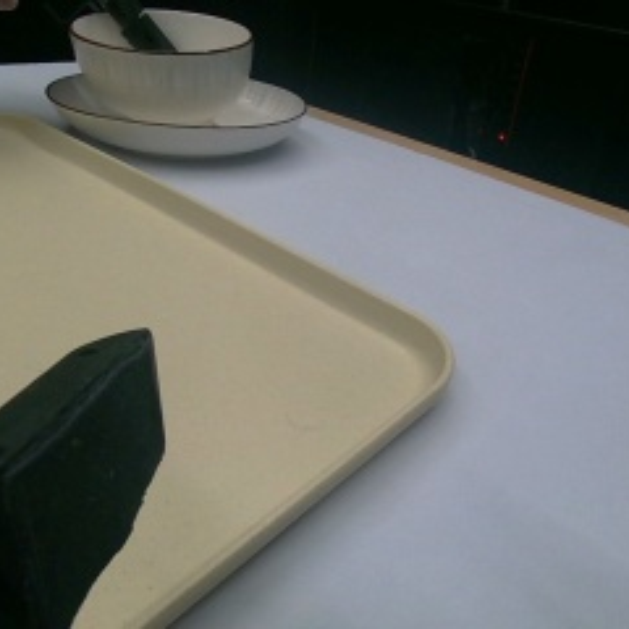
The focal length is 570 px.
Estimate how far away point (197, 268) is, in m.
0.255
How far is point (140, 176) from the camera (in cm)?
31.2
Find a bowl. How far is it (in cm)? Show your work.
Position in the image: (174, 87)
Edges: (79, 66), (250, 66)
Apparent span = 250 - 79 = 171 px
True span ≈ 11.3 cm
Distance from the camera = focal length × true span / apparent span = 570 × 11.3 / 171 = 37.7 cm
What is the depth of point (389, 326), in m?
0.226
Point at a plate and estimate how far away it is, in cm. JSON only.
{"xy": [216, 140], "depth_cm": 35.6}
